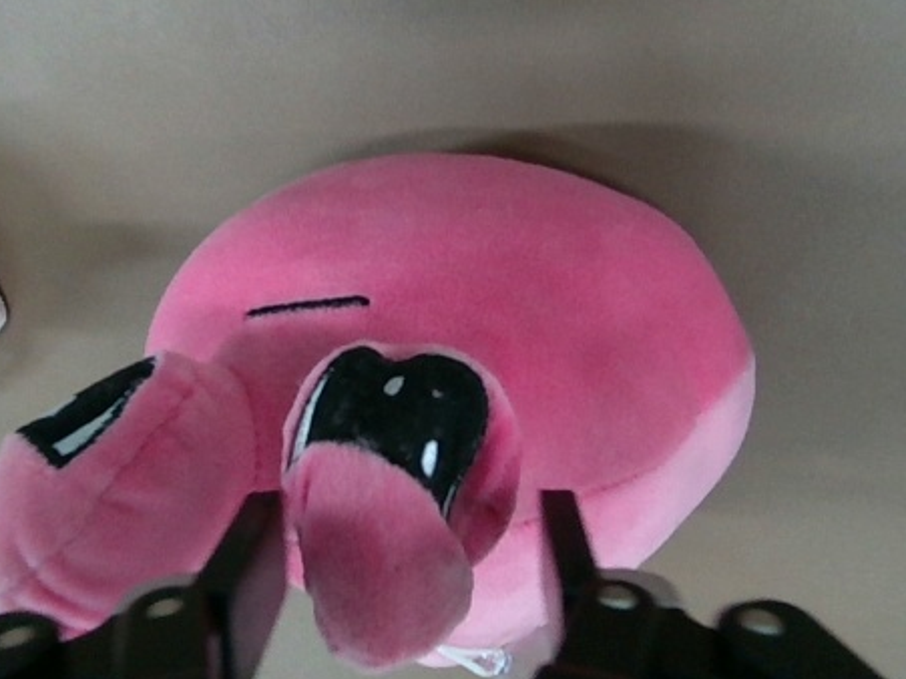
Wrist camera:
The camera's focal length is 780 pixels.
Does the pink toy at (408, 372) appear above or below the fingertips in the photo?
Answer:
above
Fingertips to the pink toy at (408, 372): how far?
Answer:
3.7 cm
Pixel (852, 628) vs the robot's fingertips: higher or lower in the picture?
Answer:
lower
